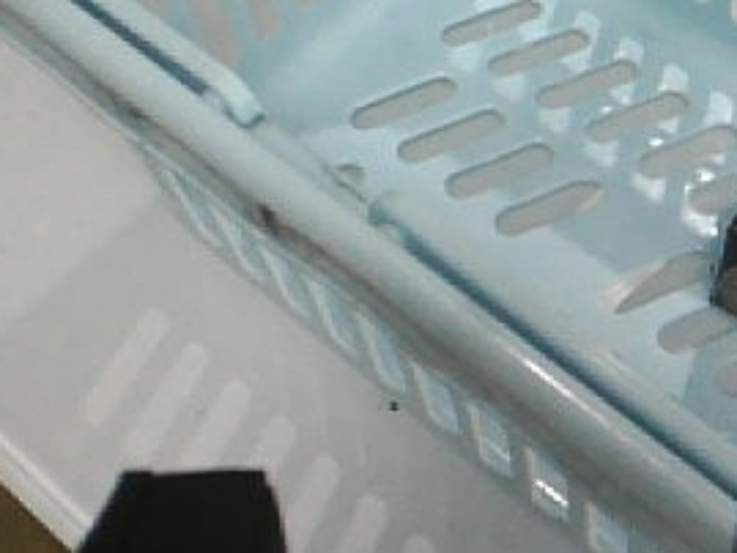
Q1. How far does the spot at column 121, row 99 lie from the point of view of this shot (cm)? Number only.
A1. 25.5

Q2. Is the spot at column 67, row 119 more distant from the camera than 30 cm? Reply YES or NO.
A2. YES

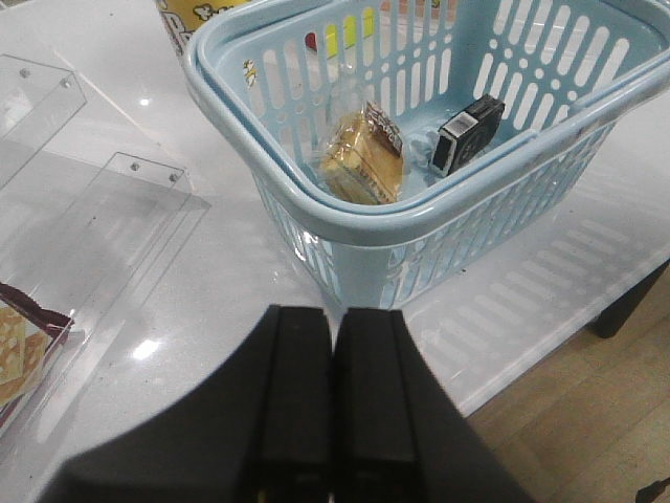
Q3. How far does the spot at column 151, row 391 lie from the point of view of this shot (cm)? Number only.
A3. 40.2

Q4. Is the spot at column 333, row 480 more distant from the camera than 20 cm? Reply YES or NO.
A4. NO

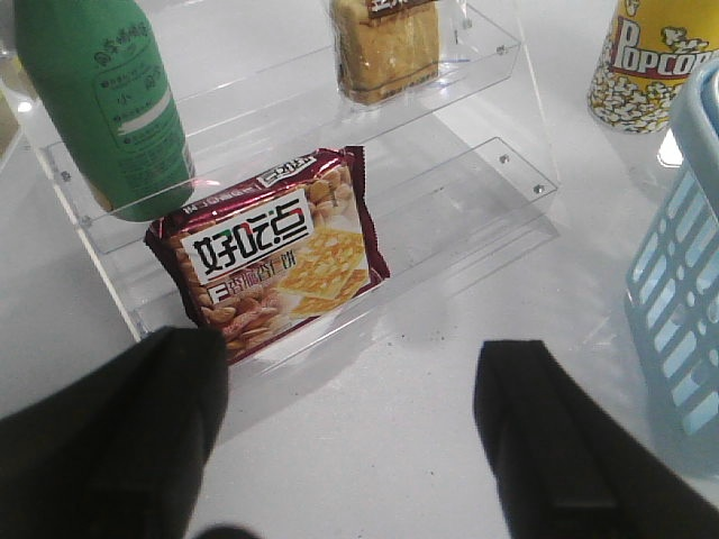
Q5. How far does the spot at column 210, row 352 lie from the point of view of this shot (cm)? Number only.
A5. 10.5

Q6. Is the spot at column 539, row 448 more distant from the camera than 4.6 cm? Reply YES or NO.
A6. YES

